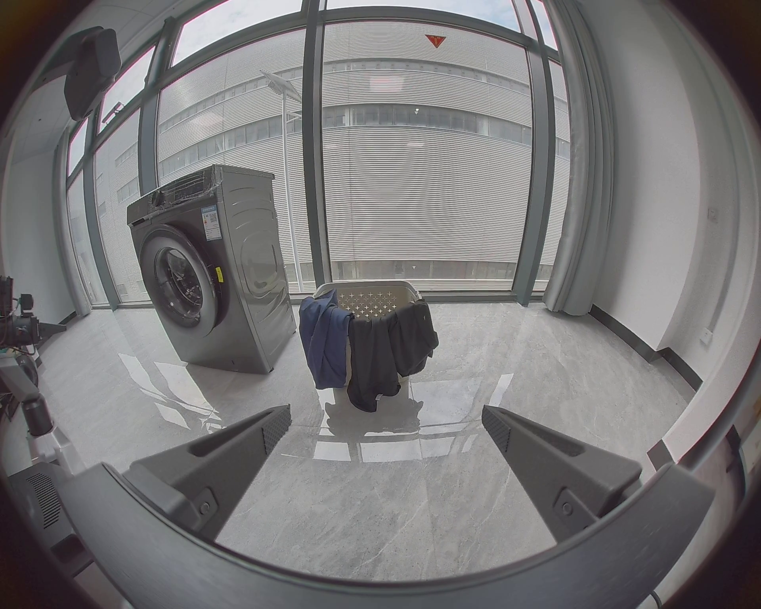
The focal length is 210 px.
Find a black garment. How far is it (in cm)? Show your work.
Position in the image: (392, 343)
Edge pixels: (351, 368), (437, 344)
Size in the image = sqrt((437 - 351)**2 + (368 - 344)**2) = 89 px
Physical size ~ 28.9 cm
Distance = focal length * physical size / size in the image = 210 * 28.9 / 89 = 68.2 cm
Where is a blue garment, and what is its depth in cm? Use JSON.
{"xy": [323, 324], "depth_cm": 59.3}
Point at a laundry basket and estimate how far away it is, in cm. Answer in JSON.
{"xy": [368, 299], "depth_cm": 87.7}
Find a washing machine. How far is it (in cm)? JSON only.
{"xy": [204, 233], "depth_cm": 52.7}
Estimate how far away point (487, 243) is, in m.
1.360
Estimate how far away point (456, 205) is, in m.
1.247
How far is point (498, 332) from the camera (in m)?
1.107
